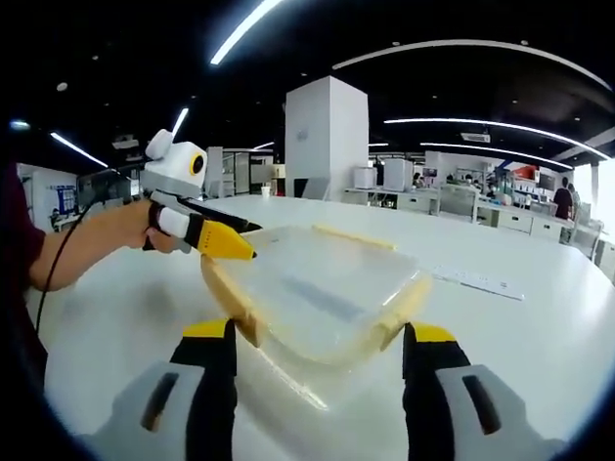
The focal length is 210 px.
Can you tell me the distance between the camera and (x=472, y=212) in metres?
1.513

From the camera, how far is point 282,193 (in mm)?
3767

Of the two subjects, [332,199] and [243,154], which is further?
[243,154]

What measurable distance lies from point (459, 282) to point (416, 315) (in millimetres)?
124

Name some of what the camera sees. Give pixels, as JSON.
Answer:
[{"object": "box", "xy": [318, 299]}]

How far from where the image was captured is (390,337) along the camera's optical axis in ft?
0.291

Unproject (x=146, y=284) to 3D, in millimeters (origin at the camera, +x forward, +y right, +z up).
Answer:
(258, -272, -88)

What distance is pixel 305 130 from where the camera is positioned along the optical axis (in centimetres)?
303.1

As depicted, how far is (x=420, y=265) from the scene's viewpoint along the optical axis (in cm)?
31.8

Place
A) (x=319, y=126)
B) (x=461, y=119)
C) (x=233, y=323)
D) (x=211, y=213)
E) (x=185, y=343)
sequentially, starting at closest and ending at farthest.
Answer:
(x=185, y=343) < (x=233, y=323) < (x=211, y=213) < (x=319, y=126) < (x=461, y=119)

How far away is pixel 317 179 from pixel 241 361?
1764 millimetres

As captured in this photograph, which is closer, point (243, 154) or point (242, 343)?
point (242, 343)

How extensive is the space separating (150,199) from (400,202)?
236.6 cm

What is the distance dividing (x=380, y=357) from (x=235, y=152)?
7651 millimetres

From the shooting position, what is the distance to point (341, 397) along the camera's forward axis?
11.1 centimetres

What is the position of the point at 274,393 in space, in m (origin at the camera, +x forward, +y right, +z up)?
(0.116, -0.027, -0.119)

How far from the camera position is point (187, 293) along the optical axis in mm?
248

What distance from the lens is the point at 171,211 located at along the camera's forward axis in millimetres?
157
